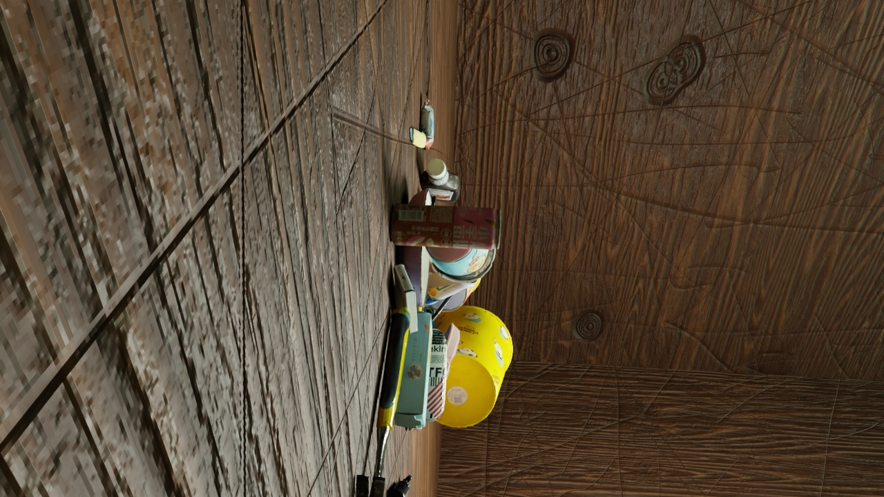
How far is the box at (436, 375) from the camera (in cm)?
112.5
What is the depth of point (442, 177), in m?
1.26
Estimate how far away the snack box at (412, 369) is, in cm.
102.1
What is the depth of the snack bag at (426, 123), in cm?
122.2
